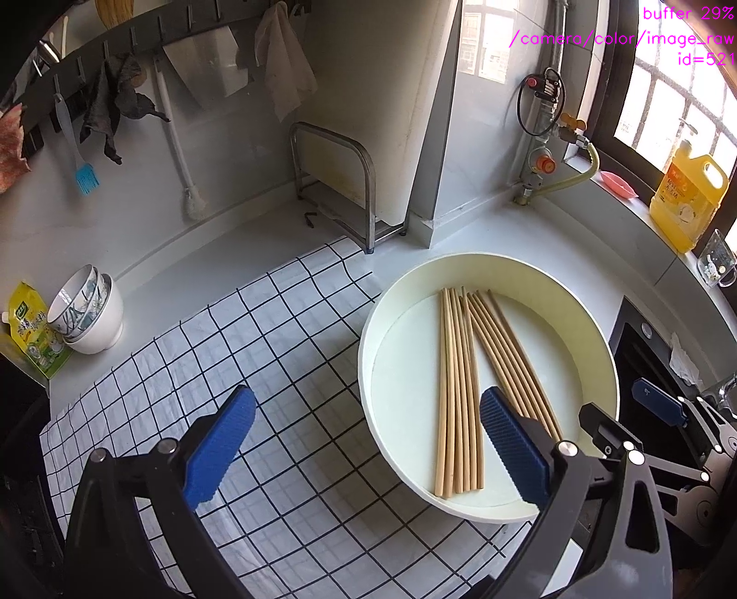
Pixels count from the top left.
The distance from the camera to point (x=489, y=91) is 280 mm.
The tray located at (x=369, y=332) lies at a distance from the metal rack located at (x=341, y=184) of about 247 mm.
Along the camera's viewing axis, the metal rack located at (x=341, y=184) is 388 mm out.
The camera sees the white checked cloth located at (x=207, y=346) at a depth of 324 mm.
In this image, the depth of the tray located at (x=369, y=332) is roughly 257 mm.
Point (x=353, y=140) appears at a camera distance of 309 mm.
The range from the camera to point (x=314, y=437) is 270 mm.
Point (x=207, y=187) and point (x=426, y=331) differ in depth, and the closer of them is point (x=426, y=331).
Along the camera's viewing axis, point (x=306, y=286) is 370 mm out.
